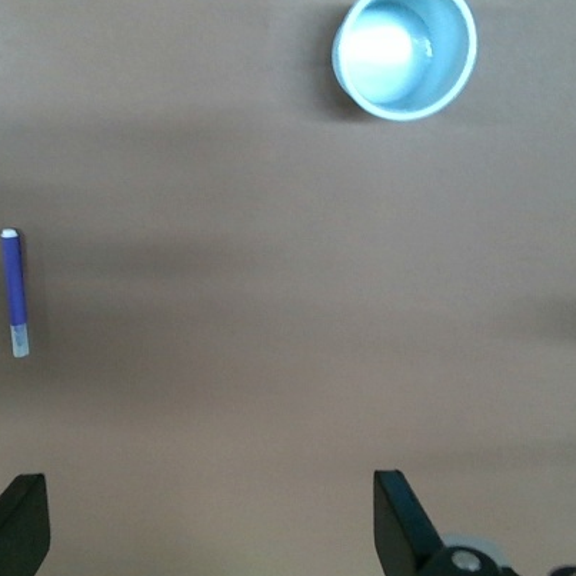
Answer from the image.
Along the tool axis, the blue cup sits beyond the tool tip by 309 mm.
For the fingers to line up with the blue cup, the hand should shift 142 mm right.
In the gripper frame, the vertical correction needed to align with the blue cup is 216 mm up.
